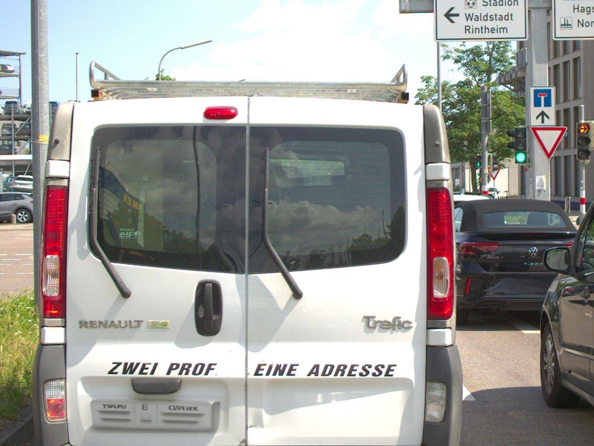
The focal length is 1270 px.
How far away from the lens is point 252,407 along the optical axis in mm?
5227

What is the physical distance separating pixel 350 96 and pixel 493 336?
30.5 ft

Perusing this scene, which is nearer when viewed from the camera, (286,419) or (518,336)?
(286,419)

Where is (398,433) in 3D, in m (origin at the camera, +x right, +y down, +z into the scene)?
(0.42, 0.87, 5.27)

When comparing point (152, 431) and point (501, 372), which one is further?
point (501, 372)

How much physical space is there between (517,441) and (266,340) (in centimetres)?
327

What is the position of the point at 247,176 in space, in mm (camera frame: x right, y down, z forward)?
(-207, -192, 5278)

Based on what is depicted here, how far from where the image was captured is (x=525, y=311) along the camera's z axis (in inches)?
577

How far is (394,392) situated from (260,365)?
0.56m

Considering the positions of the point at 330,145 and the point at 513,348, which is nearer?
the point at 330,145

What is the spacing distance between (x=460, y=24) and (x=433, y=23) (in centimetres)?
60

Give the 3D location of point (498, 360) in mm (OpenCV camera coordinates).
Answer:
(1931, 1311, 12183)

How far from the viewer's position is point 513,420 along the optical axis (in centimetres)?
886

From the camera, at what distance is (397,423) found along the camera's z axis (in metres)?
5.26

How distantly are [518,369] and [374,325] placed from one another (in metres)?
6.51

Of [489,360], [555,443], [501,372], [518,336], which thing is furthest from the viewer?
[518,336]

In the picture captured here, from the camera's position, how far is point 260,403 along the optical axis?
205 inches

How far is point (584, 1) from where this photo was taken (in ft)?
92.9

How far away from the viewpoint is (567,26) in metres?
28.4

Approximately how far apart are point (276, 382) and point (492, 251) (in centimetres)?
963

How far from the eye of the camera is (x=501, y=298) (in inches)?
570

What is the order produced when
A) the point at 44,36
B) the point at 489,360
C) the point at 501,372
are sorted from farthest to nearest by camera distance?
the point at 44,36, the point at 489,360, the point at 501,372

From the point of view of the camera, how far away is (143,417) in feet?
17.2
